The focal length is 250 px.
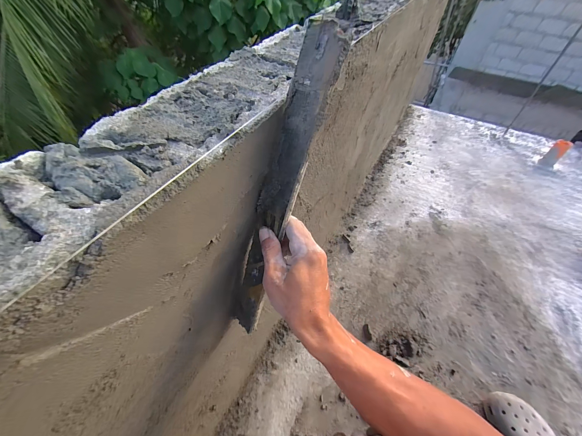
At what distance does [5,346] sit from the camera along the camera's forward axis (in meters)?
0.127

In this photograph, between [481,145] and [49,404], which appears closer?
[49,404]

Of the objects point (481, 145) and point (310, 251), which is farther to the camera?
point (481, 145)

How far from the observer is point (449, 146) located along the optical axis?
125.5 cm

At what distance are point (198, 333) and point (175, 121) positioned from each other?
0.839 feet

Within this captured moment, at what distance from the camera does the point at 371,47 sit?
0.437 m

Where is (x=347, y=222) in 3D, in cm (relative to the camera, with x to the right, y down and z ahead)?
(21.9, 1.7, 97.2)

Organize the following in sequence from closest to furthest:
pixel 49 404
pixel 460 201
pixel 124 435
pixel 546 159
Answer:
pixel 49 404
pixel 124 435
pixel 460 201
pixel 546 159

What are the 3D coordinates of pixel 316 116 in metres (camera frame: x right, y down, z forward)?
(0.024, -0.095, 0.236)

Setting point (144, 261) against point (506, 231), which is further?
point (506, 231)

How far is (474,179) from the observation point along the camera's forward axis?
1.101 metres

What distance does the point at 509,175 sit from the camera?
3.640 ft

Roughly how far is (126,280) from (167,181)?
0.251 feet

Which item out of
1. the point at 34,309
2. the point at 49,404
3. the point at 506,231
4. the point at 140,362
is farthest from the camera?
the point at 506,231

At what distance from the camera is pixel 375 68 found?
1.712 ft

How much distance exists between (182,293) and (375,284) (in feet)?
2.272

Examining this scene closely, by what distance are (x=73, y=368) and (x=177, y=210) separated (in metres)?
0.125

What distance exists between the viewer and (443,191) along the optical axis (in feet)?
3.535

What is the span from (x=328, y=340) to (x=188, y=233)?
0.178 metres

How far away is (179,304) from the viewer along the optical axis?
10.10 inches

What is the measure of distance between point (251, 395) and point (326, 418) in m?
0.184

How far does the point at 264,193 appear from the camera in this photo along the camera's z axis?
299 millimetres

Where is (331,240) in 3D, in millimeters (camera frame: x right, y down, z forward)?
(151, 81, 931)
